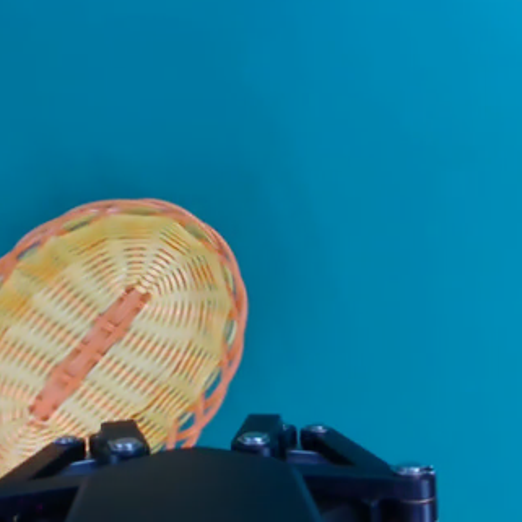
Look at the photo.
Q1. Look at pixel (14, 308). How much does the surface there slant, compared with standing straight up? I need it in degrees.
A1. 81°

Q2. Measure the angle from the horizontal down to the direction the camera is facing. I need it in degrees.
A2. 81°

